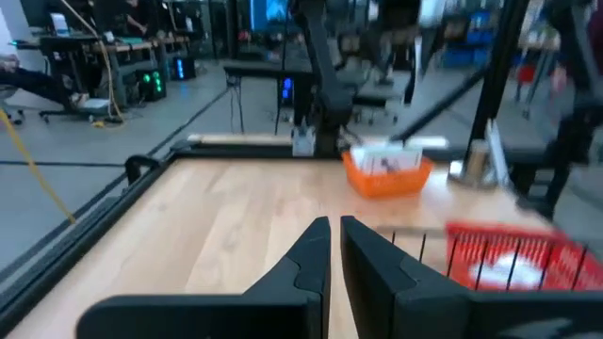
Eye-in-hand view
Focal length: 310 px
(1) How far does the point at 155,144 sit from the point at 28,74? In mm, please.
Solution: 1773 millimetres
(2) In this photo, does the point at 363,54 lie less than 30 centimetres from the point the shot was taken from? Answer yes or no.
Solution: no
